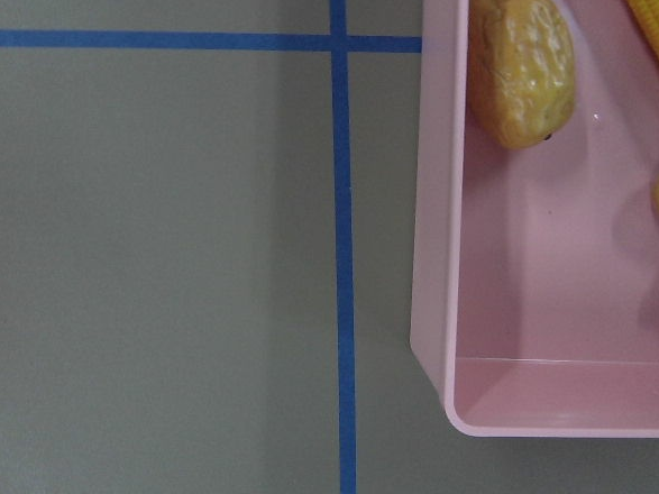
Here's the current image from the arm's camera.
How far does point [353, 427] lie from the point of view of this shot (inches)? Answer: ~12.5 in
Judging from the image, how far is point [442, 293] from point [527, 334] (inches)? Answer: ~4.9 in
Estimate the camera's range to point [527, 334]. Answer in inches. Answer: ~12.7 in
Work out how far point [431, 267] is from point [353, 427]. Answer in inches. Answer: ~4.7 in
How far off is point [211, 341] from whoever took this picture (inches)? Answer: ~12.2 in
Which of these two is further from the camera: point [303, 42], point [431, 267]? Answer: point [303, 42]
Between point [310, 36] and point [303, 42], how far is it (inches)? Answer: ~0.2 in
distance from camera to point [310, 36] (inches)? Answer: ~12.4 in
